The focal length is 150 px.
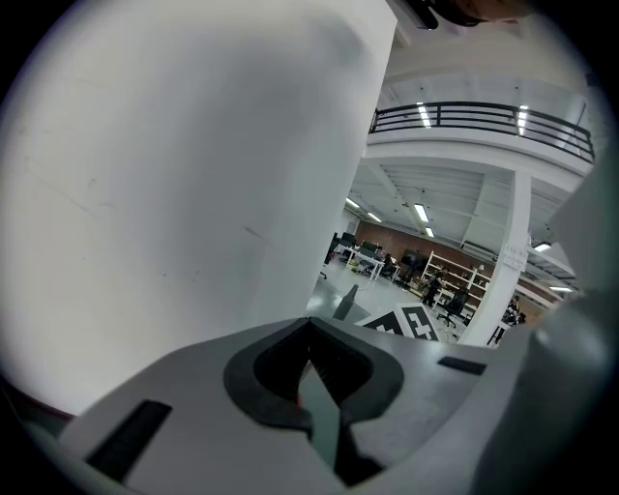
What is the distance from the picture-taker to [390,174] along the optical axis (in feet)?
9.51

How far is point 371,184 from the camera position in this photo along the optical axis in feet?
12.48

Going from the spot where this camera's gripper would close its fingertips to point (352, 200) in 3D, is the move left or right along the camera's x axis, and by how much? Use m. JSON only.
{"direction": "right", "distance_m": 1.630}

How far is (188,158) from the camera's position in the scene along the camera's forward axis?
0.393 feet

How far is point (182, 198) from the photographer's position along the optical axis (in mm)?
132

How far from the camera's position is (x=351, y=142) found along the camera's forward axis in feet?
0.84

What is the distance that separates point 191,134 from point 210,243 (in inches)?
5.33

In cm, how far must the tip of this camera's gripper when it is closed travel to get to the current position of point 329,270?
466.6

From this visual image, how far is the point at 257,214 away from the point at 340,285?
365.9 cm

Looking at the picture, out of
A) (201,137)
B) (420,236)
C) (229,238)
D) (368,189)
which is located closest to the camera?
(201,137)

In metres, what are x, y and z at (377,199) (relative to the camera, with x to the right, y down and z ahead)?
(2.463, -1.752, 4.744)

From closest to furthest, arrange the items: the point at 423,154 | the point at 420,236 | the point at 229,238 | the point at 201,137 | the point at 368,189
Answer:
the point at 201,137
the point at 229,238
the point at 423,154
the point at 368,189
the point at 420,236

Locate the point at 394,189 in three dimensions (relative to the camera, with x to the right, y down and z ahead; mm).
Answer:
(2249, -1573, 3343)

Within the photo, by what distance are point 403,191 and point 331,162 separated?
4.25 meters

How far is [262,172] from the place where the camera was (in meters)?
0.18

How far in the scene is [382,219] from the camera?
584.5 centimetres

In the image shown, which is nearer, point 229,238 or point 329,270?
point 229,238

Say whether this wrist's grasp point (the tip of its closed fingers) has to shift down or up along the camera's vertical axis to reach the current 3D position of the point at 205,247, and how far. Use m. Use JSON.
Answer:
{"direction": "up", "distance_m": 0.056}

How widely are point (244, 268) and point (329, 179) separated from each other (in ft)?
0.72

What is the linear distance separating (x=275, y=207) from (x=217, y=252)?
10.7 cm

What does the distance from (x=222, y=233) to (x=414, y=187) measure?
13.359 feet

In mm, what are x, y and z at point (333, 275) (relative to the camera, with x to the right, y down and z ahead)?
(755, 791, 4325)

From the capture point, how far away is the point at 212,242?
0.569 feet

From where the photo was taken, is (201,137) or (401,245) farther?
(401,245)

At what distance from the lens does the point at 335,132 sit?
22.5 centimetres

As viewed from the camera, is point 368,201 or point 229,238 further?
point 368,201

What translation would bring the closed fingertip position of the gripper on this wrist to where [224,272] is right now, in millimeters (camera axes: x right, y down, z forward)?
(-132, -19, 89)
